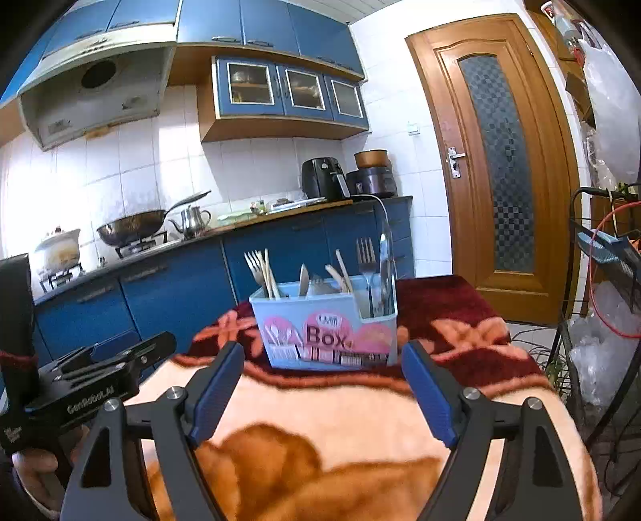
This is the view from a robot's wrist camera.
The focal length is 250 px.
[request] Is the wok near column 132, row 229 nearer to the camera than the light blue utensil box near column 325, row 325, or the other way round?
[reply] light blue utensil box
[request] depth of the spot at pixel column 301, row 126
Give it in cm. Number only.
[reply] 127.0
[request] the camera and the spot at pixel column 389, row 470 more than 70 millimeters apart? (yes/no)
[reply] yes
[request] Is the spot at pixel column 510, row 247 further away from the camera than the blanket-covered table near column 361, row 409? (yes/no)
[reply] yes
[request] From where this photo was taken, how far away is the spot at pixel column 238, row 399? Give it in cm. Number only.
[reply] 27.6
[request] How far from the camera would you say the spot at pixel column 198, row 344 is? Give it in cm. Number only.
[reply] 43.8
